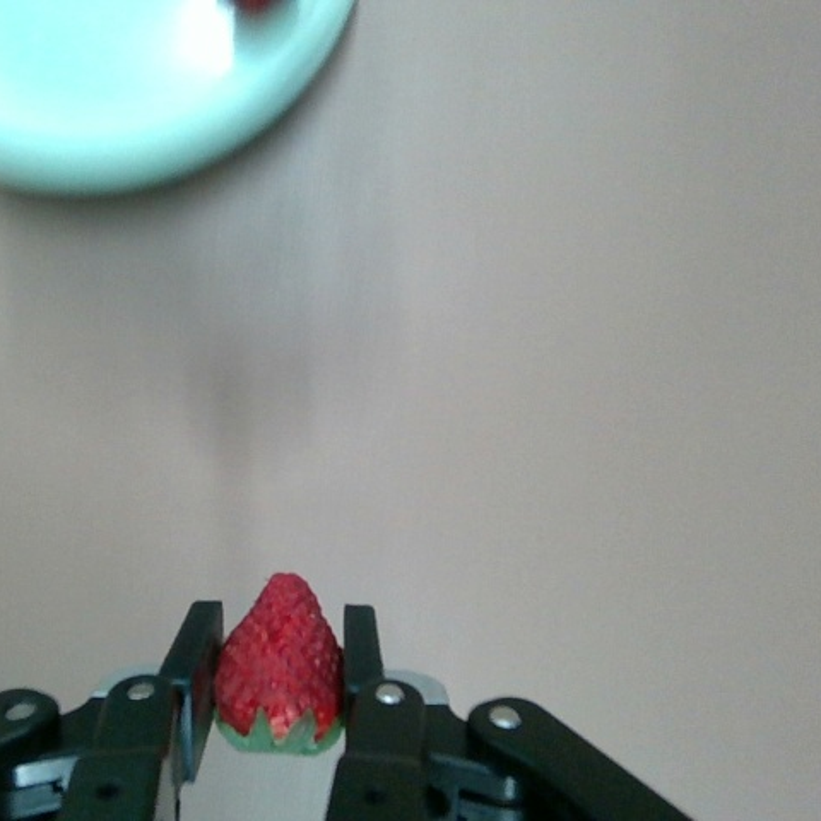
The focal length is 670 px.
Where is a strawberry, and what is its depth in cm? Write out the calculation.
Pixel: (279, 664)
Edges: (220, 653), (340, 658)
Size in the image = √((340 - 220)² + (658 - 653)²) = 120 px
Real size ≈ 2.6 cm
Depth = focal length · real size / size in the image = 670 · 2.6 / 120 = 14.5 cm
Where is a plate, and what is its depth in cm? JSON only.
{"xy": [29, 103], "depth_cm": 22.7}
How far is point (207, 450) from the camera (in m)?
0.249
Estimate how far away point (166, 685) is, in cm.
12.0
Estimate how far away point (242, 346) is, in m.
0.248
